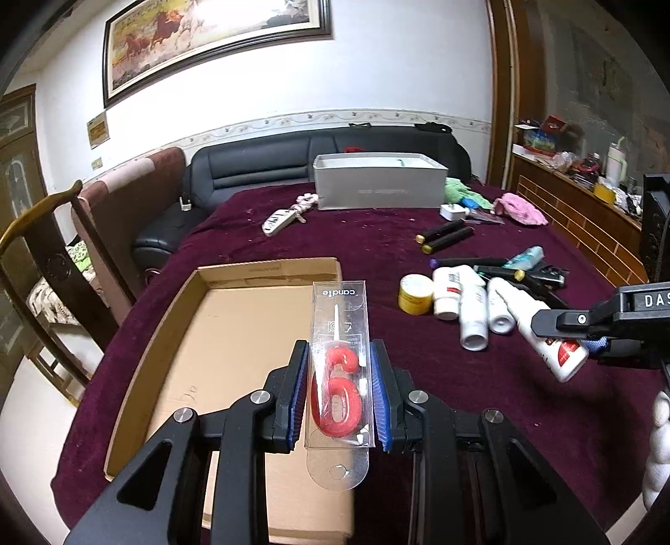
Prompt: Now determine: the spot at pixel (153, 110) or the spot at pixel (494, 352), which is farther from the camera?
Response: The spot at pixel (153, 110).

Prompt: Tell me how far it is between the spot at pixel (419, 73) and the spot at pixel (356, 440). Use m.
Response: 1.967 metres.

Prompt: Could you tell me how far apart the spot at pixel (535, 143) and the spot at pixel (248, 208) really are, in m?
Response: 1.382 metres.

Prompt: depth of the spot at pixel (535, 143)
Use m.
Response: 0.872 metres.

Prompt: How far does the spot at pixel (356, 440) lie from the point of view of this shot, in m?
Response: 0.085 metres.

